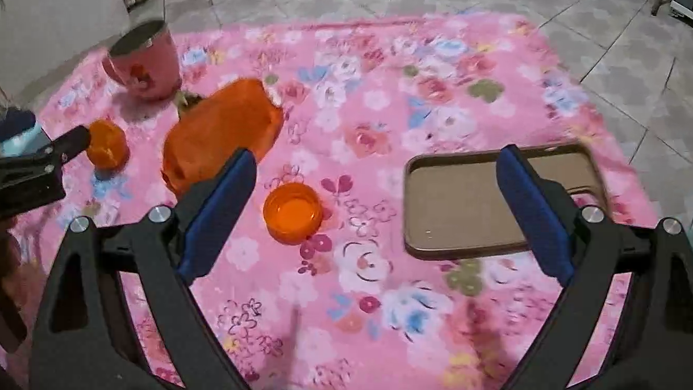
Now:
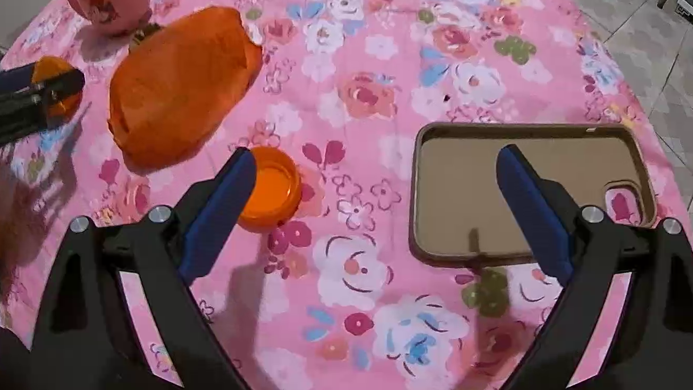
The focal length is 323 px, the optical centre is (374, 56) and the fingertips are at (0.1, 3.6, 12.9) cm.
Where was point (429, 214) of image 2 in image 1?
[417, 222]
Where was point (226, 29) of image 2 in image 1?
[253, 95]
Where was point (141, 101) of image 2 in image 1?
[193, 156]
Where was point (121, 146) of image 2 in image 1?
[176, 190]
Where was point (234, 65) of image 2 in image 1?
[261, 123]
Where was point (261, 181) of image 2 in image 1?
[290, 207]
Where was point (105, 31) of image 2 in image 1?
[143, 96]
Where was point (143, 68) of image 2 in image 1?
[191, 130]
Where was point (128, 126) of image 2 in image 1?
[184, 175]
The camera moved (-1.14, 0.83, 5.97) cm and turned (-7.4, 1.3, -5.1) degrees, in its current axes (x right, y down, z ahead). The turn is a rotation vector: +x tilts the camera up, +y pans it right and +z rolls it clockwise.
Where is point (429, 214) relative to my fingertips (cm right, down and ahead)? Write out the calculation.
Match in image 1: (417, 222)
Lens distortion: too large to triangulate
Depth: about 13.8 cm
Right of the camera: about 2.6 cm
Down from the camera: about 7.5 cm
Offset = (right, down, depth) - fingertips = (2.6, 7.5, 13.8) - (0.1, 3.6, 12.9) = (2.5, 3.9, 0.9) cm
Between the fingers? no
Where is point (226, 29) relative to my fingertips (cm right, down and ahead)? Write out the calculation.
Match in image 1: (253, 95)
Lens distortion: too large to triangulate
Depth: about 19.5 cm
Right of the camera: about -9.7 cm
Down from the camera: about -1.8 cm
Offset = (right, down, depth) - fingertips = (-9.7, -1.8, 19.5) - (0.1, 3.6, 12.9) = (-9.8, -5.4, 6.6) cm
Between the fingers? no
